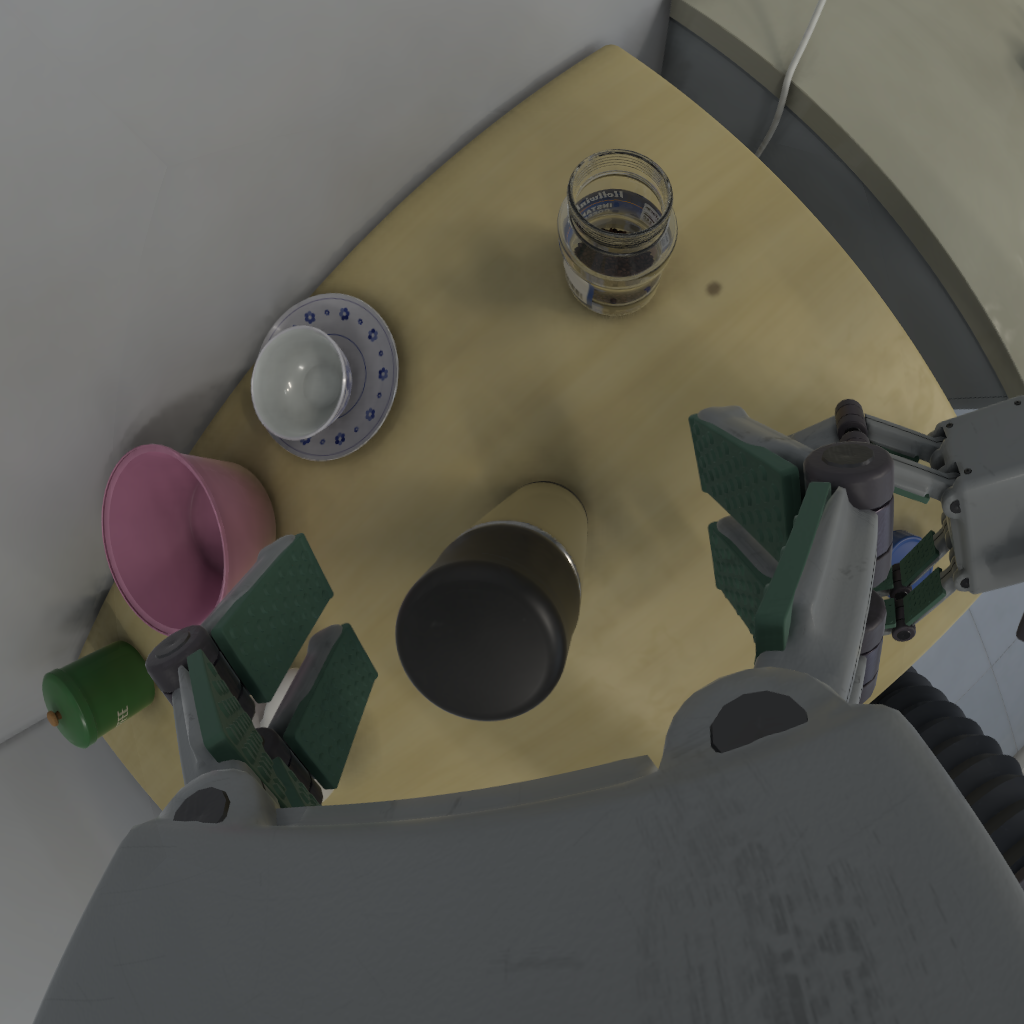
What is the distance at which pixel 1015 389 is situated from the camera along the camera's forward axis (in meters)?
0.344

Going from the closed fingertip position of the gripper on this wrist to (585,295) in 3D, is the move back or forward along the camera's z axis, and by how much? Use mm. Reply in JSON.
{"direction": "forward", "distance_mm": 239}

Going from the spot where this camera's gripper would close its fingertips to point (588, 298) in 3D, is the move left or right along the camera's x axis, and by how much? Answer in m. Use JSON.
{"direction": "right", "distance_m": 0.058}

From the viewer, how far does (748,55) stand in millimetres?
331

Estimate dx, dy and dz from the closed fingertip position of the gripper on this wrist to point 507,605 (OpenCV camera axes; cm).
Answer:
(-0.2, 1.9, 5.4)

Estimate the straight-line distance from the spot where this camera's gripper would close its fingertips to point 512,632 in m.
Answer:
0.062

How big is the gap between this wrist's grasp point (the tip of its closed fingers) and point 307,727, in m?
0.064

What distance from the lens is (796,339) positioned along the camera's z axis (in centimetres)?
38.2

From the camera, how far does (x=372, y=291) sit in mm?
435

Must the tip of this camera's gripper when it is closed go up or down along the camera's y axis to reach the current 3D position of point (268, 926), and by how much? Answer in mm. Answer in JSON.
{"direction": "down", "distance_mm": 17}

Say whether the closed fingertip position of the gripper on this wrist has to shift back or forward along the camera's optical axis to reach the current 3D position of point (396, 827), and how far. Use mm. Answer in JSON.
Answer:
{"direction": "back", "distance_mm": 93}

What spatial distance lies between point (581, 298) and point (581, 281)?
0.107ft

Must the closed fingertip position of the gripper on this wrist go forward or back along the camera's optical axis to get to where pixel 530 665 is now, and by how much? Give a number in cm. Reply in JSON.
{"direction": "forward", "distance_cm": 5.6}

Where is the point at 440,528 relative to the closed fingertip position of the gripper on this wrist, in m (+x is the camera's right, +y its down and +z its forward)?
(-0.066, 0.000, 0.333)

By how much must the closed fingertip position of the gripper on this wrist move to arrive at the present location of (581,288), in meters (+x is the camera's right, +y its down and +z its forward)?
(0.052, -0.185, 0.233)

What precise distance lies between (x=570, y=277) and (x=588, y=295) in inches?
0.80

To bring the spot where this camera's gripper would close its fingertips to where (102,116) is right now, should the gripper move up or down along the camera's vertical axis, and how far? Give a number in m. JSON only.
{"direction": "up", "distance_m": 0.226}

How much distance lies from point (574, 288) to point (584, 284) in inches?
0.90

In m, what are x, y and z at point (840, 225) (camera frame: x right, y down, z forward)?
(0.400, -0.349, 0.463)

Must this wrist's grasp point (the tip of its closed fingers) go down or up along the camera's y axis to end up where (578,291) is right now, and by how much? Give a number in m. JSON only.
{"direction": "up", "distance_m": 0.186}
